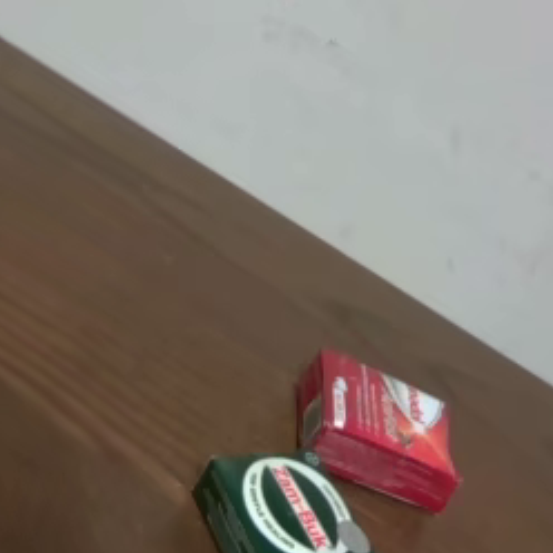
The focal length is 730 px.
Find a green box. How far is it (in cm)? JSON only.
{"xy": [293, 542], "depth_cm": 30.1}
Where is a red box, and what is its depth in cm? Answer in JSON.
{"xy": [371, 420], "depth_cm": 38.5}
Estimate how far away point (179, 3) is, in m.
0.59
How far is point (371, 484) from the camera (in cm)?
38.9
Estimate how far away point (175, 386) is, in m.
0.39
